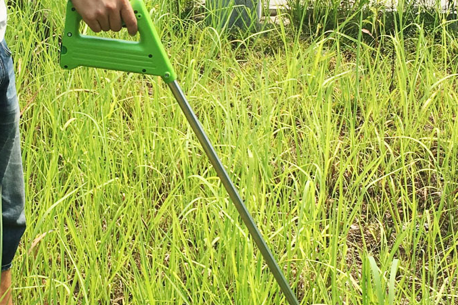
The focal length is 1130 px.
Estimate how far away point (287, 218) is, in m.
2.766
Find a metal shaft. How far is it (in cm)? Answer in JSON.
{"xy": [237, 198], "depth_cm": 218.8}
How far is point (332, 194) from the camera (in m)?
3.116
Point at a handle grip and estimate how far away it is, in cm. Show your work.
Position in the image: (116, 48)
Edge pixels: (62, 40), (166, 55)
Size in pixels = sqrt((166 - 62)**2 + (55 - 40)**2) = 105 px
Actual size ~ 19.3 cm
Distance from the camera = focal length * actual size / size in pixels = 1130 * 19.3 / 105 = 207.7 cm
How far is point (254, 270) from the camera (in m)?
2.467
